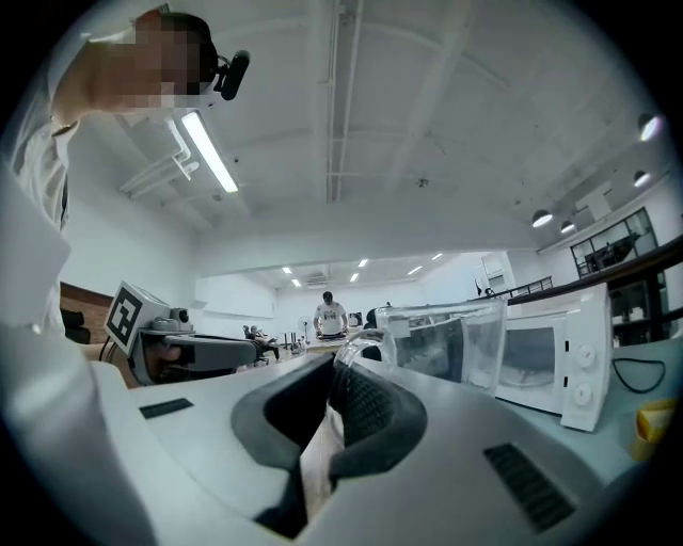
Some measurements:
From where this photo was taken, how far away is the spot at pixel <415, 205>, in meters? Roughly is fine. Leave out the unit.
3.23

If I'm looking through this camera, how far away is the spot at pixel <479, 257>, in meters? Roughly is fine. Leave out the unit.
4.63

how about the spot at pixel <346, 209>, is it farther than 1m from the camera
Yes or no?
Yes

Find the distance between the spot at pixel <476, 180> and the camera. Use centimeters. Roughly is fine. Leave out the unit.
292

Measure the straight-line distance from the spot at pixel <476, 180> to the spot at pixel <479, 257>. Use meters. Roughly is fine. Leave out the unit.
2.90

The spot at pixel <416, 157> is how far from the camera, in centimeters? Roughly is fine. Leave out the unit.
242

